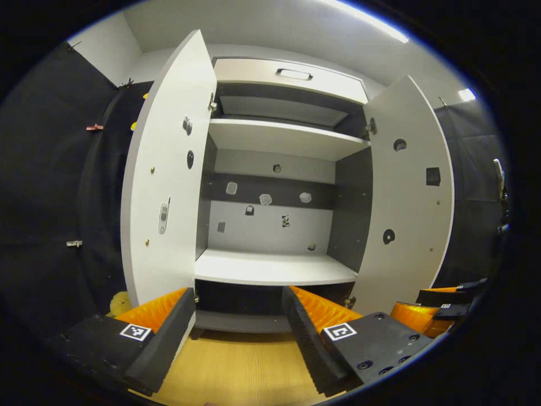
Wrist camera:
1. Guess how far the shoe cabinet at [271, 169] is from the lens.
Around 0.705 metres.
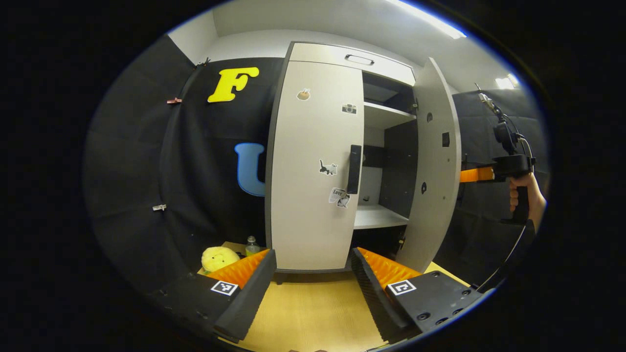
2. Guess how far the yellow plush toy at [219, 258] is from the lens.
Around 0.487 metres.
